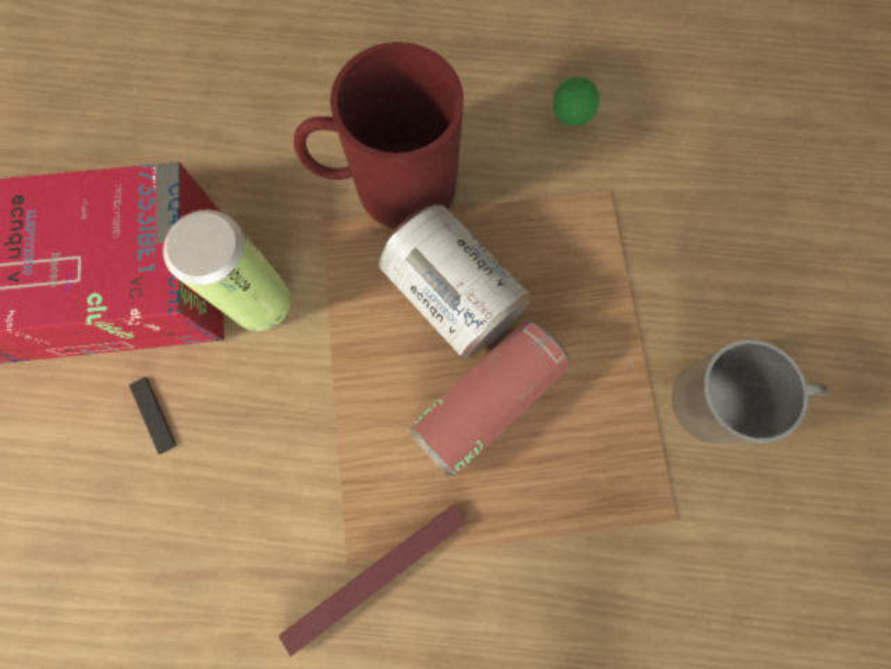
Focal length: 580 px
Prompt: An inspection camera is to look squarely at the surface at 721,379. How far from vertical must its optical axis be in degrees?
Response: 0

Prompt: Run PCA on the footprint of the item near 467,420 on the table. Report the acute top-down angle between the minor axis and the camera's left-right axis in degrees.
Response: 45

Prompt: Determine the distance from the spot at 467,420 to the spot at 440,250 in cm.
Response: 13.1

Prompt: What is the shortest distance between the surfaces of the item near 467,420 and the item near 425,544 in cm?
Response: 2.3

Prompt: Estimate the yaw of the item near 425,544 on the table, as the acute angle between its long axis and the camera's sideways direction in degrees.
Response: 36

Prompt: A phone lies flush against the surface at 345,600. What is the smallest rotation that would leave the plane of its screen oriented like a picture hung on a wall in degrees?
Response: 90

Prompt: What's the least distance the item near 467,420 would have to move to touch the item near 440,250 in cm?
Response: 0.7

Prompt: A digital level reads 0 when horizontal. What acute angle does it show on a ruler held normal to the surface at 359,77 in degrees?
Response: 1

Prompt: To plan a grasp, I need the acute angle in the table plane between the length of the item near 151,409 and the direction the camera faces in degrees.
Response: 31

